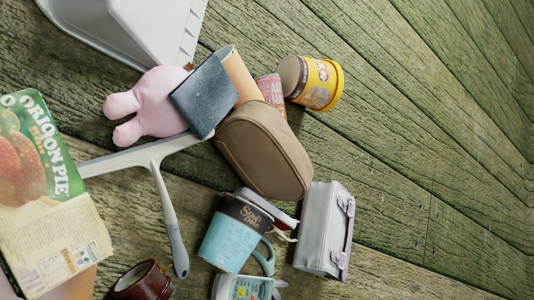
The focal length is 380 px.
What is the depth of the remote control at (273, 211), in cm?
74.6
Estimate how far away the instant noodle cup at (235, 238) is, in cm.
68.5
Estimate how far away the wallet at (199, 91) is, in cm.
64.0
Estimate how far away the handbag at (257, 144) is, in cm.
71.7
